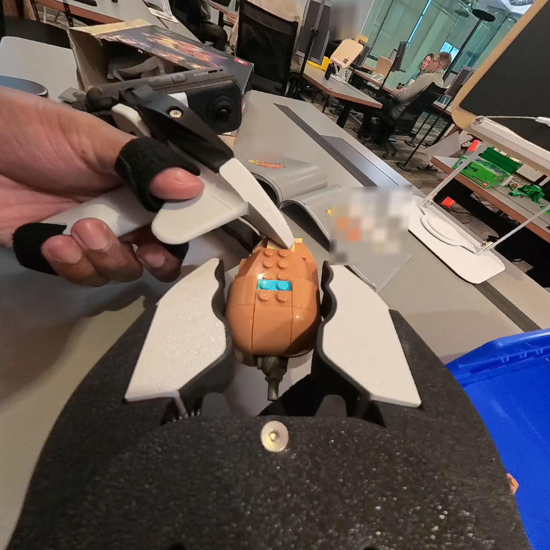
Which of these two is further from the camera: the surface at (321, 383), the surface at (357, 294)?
the surface at (357, 294)

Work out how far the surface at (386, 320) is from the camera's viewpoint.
approx. 86 mm

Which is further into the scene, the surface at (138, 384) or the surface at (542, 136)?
the surface at (542, 136)

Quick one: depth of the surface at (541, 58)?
approx. 343 mm

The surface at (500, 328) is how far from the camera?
approx. 313 mm

